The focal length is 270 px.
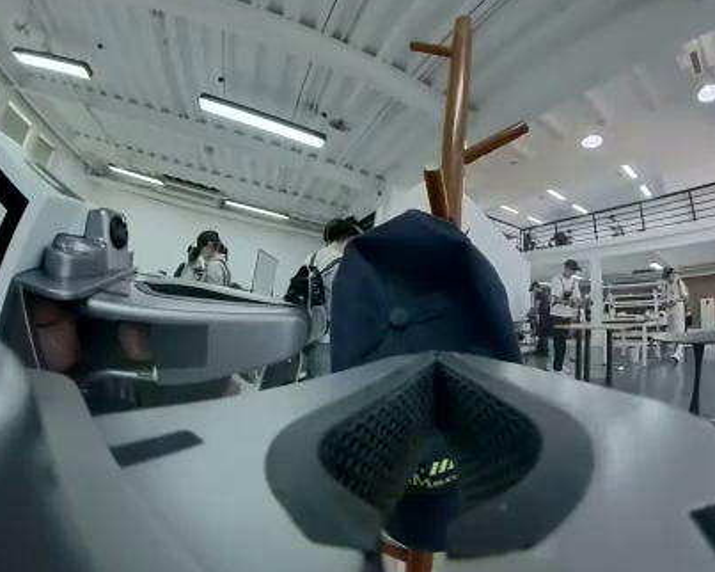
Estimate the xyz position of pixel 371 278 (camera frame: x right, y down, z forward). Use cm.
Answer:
(0.9, -0.5, 18.7)

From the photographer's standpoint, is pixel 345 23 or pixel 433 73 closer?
pixel 345 23

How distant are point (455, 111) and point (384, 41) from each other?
1.823m

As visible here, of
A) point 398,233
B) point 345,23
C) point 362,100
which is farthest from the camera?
point 362,100

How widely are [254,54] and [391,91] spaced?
122.0 cm

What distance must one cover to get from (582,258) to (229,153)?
23.151ft

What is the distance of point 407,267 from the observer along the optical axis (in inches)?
7.00

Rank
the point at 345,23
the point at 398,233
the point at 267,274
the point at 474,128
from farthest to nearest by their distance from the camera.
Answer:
the point at 267,274
the point at 474,128
the point at 345,23
the point at 398,233

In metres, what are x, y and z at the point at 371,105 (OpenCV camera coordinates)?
(0.054, -1.644, 2.148)

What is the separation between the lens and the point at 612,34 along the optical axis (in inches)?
25.06

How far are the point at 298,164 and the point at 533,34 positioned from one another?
10.473 feet

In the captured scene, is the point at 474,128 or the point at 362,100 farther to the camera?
the point at 362,100

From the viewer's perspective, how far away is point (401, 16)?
3.809 ft

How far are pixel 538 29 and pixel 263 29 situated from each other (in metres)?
1.856

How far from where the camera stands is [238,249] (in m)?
5.783

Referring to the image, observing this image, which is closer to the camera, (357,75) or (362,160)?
(357,75)

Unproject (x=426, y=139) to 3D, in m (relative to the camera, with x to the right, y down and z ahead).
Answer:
(0.679, -1.547, 2.493)

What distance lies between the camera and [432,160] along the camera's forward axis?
2520mm

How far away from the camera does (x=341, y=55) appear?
1.500m

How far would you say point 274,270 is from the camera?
5119 mm

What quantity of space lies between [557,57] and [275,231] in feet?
18.974

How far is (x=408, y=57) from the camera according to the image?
58.43 inches

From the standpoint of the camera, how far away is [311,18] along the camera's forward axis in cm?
132.5
